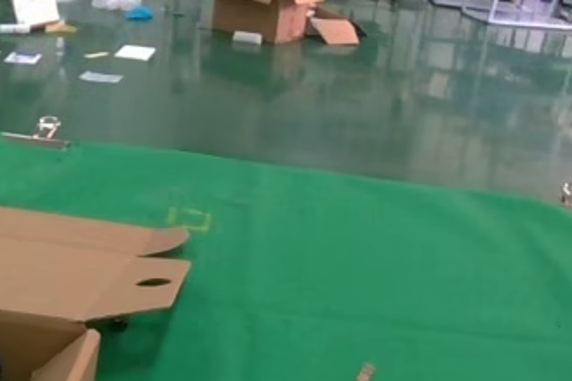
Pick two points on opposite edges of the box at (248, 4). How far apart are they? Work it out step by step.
Real size ≈ 57.0 cm
Edges: (214, 0), (308, 11)
Apparent size = √((308 − 214)² + (11 − 0)²) = 95 px
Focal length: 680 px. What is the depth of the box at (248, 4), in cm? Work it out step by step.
Distance = focal length × real size / apparent size = 680 × 57.0 / 95 = 408.0 cm
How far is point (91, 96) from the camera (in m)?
2.97
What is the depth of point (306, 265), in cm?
57.0
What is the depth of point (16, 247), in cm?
52.8
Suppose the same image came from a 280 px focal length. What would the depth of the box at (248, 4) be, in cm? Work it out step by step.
Distance = focal length × real size / apparent size = 280 × 57.0 / 95 = 168.0 cm
